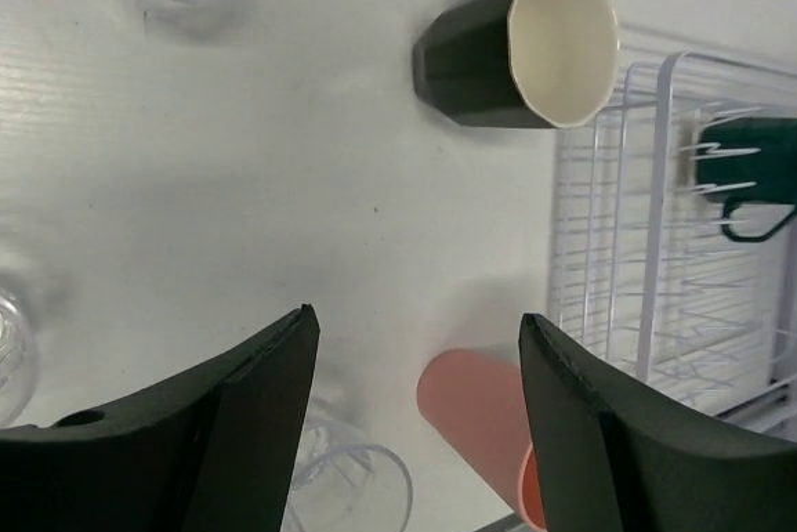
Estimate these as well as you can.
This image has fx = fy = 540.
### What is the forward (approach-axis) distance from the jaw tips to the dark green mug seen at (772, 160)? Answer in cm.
27.9

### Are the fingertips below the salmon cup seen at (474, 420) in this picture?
No

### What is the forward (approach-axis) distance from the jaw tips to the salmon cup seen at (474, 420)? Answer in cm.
5.5

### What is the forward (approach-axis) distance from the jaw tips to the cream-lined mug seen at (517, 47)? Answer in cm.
17.2

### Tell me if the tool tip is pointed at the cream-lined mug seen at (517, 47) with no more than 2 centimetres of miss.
No

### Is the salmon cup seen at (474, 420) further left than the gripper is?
No

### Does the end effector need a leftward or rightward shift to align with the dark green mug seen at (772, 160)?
right

